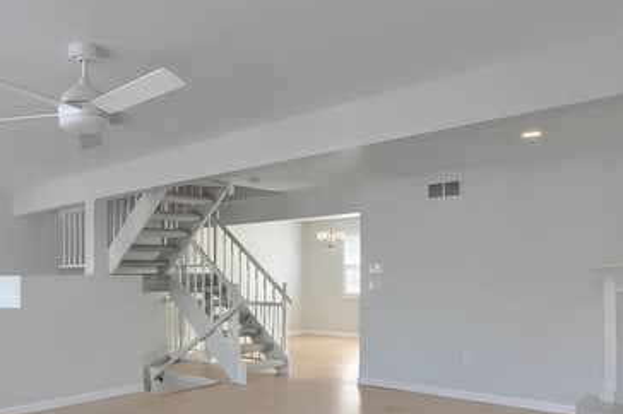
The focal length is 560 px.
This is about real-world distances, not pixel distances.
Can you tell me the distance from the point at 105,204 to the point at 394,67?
13.1ft

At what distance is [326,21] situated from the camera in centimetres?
277

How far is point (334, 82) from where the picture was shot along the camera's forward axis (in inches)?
143

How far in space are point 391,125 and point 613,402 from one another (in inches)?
127

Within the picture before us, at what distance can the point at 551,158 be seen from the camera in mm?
5782

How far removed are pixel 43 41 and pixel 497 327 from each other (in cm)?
498

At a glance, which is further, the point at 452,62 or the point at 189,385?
the point at 189,385

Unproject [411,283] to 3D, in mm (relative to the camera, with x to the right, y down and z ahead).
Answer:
(1092, 872, 6472)

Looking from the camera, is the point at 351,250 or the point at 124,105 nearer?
the point at 124,105

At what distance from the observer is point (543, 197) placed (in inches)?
229

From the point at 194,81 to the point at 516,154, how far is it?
3.49m

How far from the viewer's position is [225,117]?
13.9 feet

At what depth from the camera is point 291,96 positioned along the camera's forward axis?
3.84 m

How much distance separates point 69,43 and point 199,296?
17.5ft

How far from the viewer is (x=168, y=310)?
8591mm

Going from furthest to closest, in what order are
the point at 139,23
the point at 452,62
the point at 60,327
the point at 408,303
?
the point at 408,303 > the point at 60,327 > the point at 452,62 > the point at 139,23

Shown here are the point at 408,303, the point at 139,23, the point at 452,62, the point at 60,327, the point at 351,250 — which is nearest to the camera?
the point at 139,23

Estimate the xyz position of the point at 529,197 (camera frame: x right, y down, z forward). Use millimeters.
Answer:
(2072, -63, 5884)

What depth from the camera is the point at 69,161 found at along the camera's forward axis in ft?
18.1

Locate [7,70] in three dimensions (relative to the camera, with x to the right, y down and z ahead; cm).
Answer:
(-174, -79, 305)

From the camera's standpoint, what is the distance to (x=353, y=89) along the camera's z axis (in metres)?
3.76

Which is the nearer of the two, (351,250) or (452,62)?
(452,62)

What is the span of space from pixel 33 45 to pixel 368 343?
5.09m
